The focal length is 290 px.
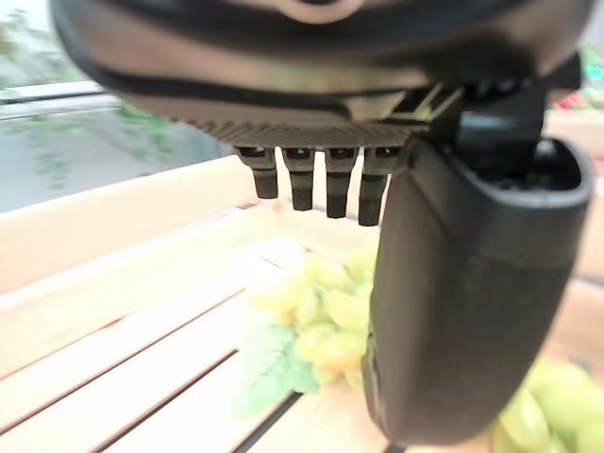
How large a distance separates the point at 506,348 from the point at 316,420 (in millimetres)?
144

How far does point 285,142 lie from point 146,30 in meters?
0.040

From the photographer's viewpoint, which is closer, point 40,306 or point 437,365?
point 437,365

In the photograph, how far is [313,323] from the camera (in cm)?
19.8

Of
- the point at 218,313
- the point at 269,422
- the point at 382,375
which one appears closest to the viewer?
the point at 382,375

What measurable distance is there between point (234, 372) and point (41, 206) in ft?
0.681

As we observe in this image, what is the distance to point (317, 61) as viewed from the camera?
0.048m

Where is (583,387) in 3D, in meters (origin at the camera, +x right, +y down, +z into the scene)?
(0.132, 0.076, 0.138)

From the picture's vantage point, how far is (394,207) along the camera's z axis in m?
0.070

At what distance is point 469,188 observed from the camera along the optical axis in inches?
1.96

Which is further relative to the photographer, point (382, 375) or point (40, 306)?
point (40, 306)

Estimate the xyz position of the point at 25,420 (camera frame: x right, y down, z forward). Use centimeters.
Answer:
(-19.8, 12.6, 18.5)

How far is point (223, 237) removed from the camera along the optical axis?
343 mm

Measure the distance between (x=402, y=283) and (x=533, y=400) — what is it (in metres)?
0.133

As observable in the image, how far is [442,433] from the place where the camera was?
0.076 metres

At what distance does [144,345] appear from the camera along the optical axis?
24.0cm

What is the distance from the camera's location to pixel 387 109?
56 mm
